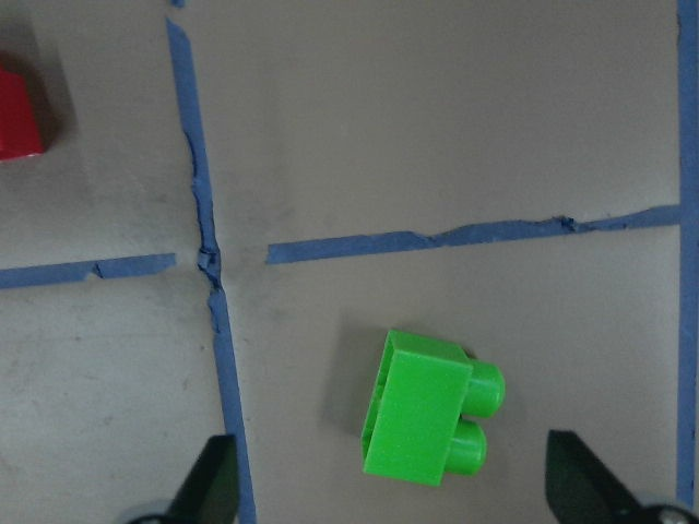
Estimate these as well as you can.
### Distance of the green block near <416, 437> from the gripper fingertips?
A) 3.2 inches
B) 1.8 inches
A

### Forward distance along the tool axis, fingertips to the red block near <20, 141>?
A) 3.1 inches
B) 0.8 inches
C) 6.1 inches
D) 1.6 inches
A

### For alignment with the red block near <20, 141>, how should the TCP move sideways and vertically in the tool frame?
A) right: 6.4 inches, then up: 4.1 inches
B) left: 6.4 inches, then up: 4.1 inches
C) left: 6.4 inches, then down: 4.1 inches
D) right: 6.4 inches, then down: 4.1 inches
B

